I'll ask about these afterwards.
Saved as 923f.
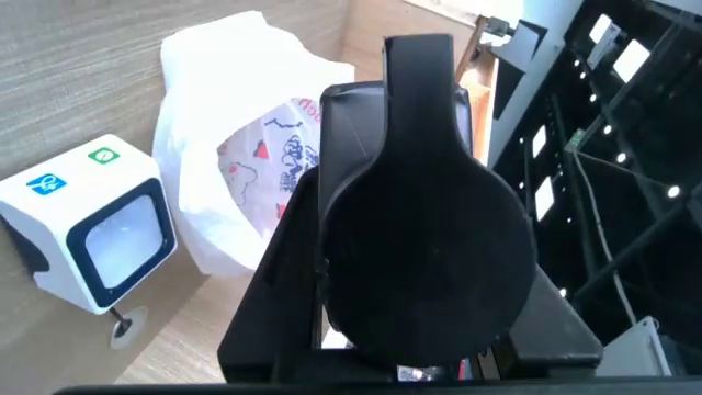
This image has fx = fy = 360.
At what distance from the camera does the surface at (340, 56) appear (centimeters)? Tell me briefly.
Depth: 76.4 cm.

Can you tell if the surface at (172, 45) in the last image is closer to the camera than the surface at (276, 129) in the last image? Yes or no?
Yes

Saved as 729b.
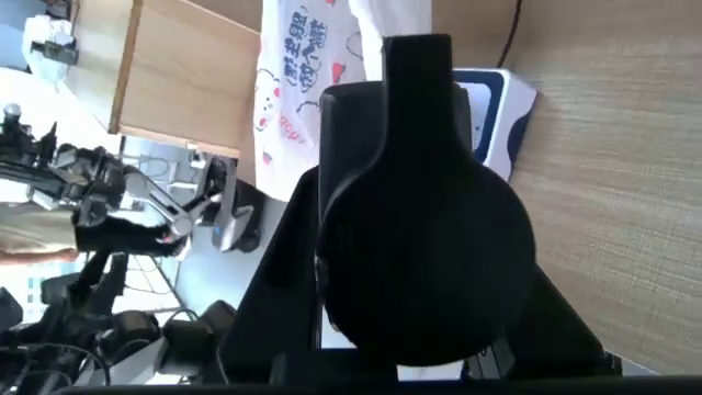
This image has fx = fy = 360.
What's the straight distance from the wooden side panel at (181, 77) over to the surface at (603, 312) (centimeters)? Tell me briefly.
Looks like 78.7 cm.

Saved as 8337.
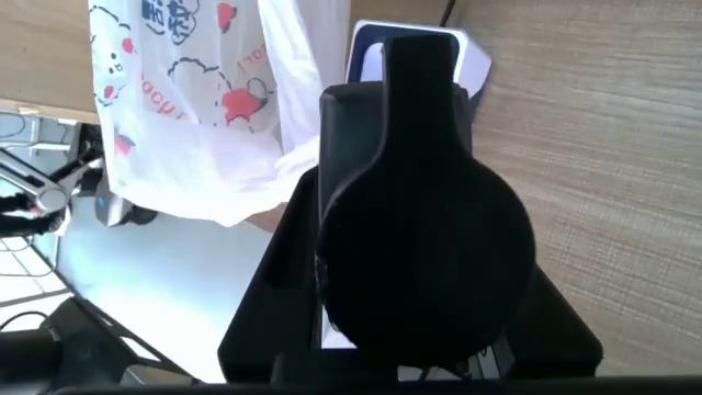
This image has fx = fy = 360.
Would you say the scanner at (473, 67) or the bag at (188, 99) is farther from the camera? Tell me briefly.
The bag is farther.

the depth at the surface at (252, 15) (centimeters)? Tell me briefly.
The surface at (252, 15) sits about 38.9 cm away.

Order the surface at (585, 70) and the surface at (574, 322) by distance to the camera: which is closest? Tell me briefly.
The surface at (574, 322) is closer to the camera.

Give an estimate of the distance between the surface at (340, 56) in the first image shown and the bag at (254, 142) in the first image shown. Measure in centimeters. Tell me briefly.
Close to 38.5 cm.

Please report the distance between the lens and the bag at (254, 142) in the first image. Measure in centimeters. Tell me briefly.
It's roughly 47.2 cm from the lens.

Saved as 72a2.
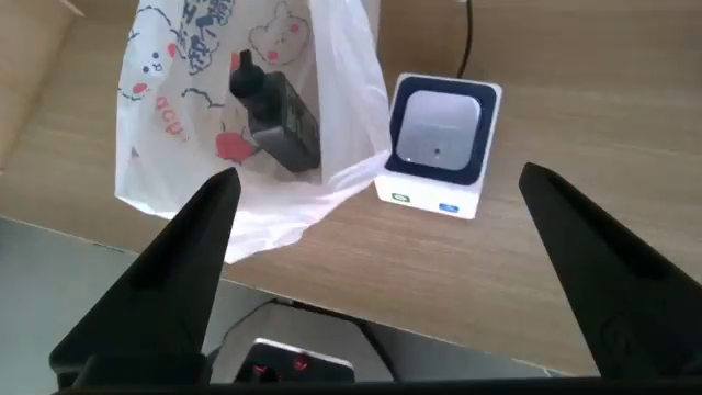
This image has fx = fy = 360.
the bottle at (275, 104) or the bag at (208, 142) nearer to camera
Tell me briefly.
Should be the bottle.

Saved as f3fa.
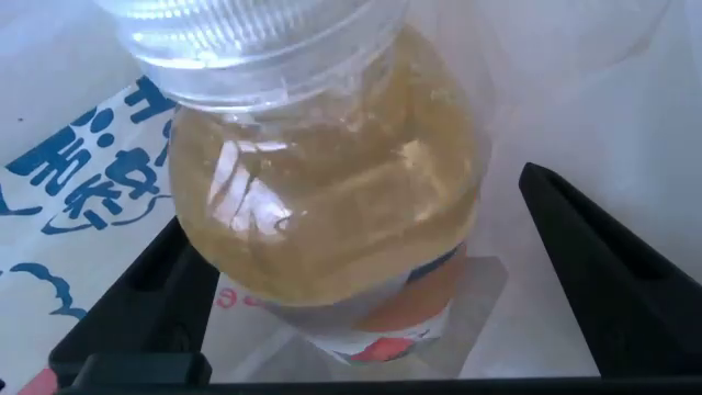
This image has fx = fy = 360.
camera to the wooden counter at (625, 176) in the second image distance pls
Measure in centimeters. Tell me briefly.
Somewhere near 30.1 cm.

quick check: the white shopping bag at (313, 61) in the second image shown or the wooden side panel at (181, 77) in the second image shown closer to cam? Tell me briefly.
The white shopping bag, I think.

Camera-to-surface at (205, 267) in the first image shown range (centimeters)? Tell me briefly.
I'd say 42.5 cm.

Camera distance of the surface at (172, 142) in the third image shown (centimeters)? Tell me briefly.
Somewhere near 33.4 cm.

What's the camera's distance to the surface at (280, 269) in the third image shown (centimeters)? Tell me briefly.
Maybe 8.6 cm.

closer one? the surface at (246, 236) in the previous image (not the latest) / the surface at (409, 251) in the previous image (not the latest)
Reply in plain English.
Going with the surface at (246, 236) in the previous image (not the latest).

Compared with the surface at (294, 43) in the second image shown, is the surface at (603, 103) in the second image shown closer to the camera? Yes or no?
Yes

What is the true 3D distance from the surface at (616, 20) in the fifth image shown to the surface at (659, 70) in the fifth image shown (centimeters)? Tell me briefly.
Looks like 3.7 cm.

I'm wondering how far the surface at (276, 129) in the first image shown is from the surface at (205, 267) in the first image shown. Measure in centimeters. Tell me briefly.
18.7 cm

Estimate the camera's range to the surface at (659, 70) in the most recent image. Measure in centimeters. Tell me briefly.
Estimated at 19.7 cm.

